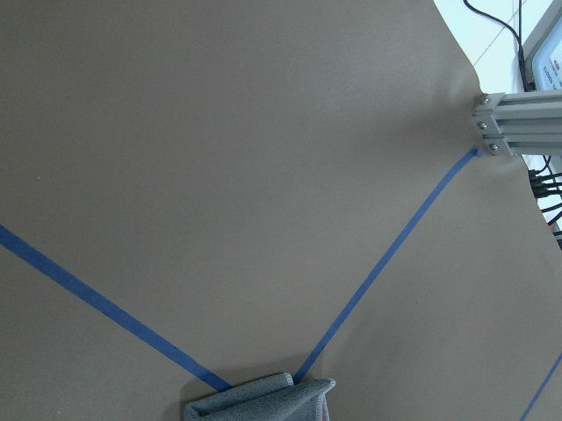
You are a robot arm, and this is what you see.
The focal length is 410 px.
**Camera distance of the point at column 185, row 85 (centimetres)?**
~30.2cm

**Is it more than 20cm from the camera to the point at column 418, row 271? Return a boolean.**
true

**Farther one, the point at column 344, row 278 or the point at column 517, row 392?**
the point at column 517, row 392

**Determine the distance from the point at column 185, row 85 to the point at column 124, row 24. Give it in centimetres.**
~5.5cm

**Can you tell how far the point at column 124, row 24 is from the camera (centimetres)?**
~27.7cm

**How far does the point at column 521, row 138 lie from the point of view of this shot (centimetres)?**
~42.0cm

